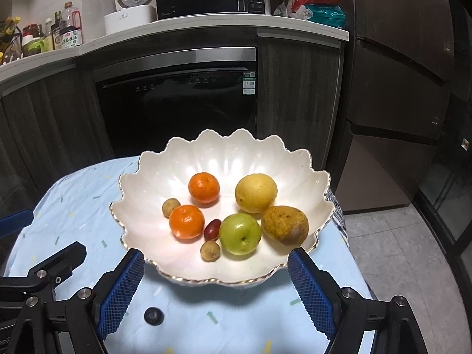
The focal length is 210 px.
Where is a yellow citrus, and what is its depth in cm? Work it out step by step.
Pixel: (255, 192)
Endpoints: (239, 207), (272, 178)
Size in the image = sqrt((272 - 239)^2 + (207 - 178)^2) = 44 px
Physical size ≈ 5.8 cm
Distance = focal length * physical size / size in the image = 210 * 5.8 / 44 = 27.7 cm
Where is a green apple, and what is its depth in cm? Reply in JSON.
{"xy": [240, 233], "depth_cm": 21.7}
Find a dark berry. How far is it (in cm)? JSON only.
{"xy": [153, 316], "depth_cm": 18.3}
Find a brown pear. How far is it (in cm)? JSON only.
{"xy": [285, 224], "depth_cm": 21.6}
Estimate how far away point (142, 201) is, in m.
0.29
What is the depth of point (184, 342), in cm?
16.8
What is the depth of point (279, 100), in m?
0.67
